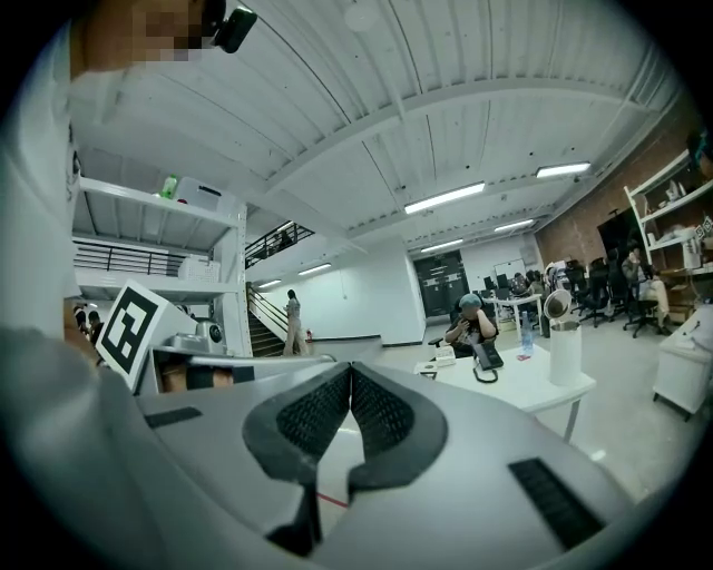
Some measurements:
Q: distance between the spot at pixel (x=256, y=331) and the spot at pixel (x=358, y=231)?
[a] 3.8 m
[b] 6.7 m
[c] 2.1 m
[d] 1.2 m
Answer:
a
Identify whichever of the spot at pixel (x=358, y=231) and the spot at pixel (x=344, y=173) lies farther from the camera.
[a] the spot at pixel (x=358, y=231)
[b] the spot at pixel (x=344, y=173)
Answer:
a
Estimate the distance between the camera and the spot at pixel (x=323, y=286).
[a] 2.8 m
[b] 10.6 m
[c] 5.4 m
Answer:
c
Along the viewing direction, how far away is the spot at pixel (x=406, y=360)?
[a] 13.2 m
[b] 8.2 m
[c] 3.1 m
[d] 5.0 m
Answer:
c
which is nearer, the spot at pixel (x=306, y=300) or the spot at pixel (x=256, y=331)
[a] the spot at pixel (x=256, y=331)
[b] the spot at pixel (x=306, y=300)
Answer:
a
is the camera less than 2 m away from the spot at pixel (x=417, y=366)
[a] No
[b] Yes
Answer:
b
